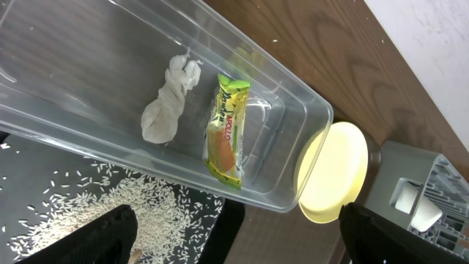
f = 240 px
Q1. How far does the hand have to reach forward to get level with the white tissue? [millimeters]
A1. I'd say 161 mm.

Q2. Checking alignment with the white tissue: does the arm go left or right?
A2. Left, judging by the image.

